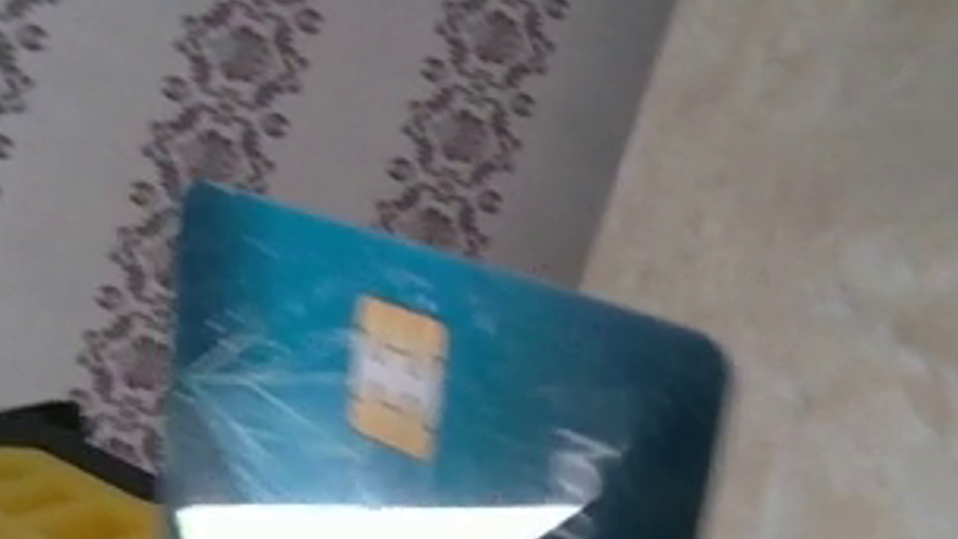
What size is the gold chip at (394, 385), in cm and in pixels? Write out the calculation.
Real size ≈ 1.1 cm
Edges: (389, 446), (402, 308)
Apparent size = √((402 - 389)² + (446 - 308)²) = 139 px
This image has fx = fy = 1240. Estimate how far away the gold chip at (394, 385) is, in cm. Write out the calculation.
Distance = focal length × real size / apparent size = 1240 × 1.1 / 139 = 9.8 cm
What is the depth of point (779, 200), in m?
0.505
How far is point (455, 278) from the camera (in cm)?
9.1
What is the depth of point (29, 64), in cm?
64.8
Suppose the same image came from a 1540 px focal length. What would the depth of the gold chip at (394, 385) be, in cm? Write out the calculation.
Distance = focal length × real size / apparent size = 1540 × 1.1 / 139 = 12.2 cm
